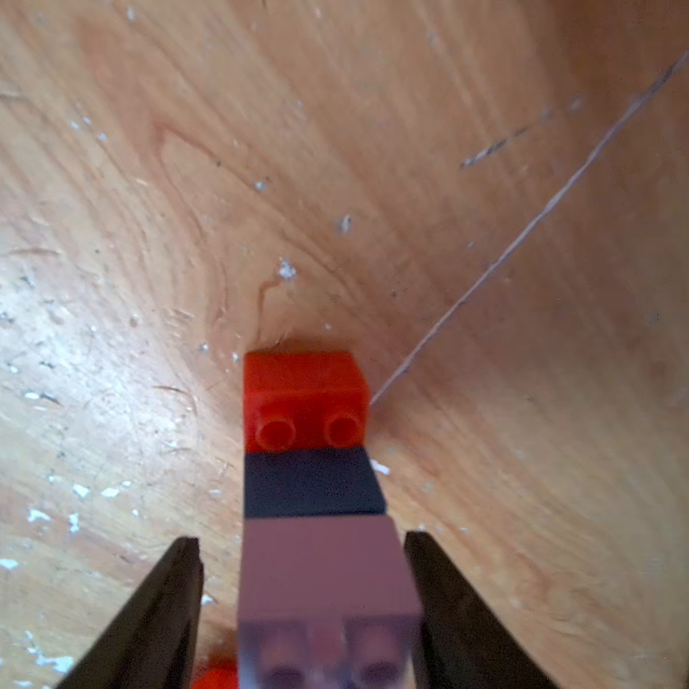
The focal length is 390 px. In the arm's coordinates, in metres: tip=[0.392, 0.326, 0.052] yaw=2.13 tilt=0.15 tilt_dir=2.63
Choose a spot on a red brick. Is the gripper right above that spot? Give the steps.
Red brick: at (305, 399)
Going straight down, the gripper lands at: (291, 461)
Error right in the picture ~ 0.001 m
Error up in the picture ~ 0.036 m
Picture right, in the arm's axes = (cos(yaw), sin(yaw)) = (cos(2.13), sin(2.13)) = (-0.531, 0.848)
Picture up, in the arm's axes = (-sin(yaw), cos(yaw)) = (-0.848, -0.531)
Move = error right * picture right + error up * picture up = 0.001 * (-0.531, 0.848) + 0.036 * (-0.848, -0.531) = (-0.031, -0.018) m
Goal = tip + move = (0.392, 0.326) + (-0.031, -0.018) = (0.361, 0.308) m
Length of the move = sqrt((-0.031)**2 + (-0.018)**2) = 0.036 m
Lined up (within 0.02 m)? 0.036 >= 0.02, so no
